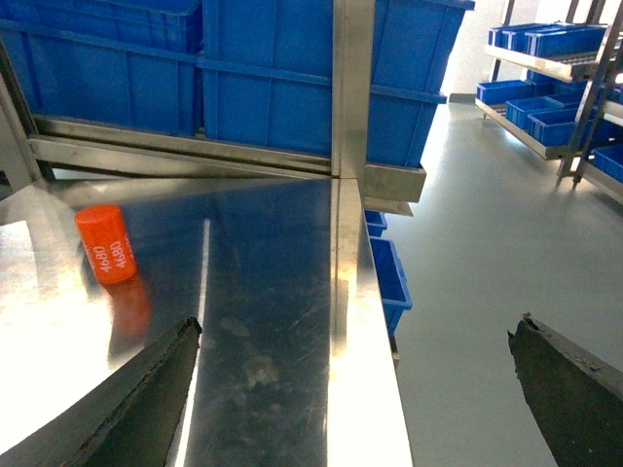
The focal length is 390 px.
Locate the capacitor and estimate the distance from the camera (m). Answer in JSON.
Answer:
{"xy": [106, 245], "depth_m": 0.437}

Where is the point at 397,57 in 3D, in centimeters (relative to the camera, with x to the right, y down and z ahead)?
(14.7, -34.0, 71.3)

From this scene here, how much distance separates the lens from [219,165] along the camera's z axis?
761 mm

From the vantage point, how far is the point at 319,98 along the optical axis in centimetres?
75.2

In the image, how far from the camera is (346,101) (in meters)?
0.672

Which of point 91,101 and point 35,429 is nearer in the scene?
point 35,429

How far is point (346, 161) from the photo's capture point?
0.729 m

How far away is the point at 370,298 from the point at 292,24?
1.716ft

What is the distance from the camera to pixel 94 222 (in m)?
0.420

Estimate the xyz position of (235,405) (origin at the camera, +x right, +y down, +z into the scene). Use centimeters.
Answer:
(-6.8, 13.5, 32.1)

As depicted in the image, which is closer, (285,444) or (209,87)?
(285,444)

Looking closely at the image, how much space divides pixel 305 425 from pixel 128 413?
0.259 metres

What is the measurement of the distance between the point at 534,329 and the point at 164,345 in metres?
0.085

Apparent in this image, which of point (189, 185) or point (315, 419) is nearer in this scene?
point (315, 419)

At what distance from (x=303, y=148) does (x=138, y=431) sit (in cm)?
76.5

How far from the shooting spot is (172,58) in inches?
30.27

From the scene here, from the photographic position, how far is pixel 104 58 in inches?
30.38

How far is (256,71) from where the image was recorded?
722 mm
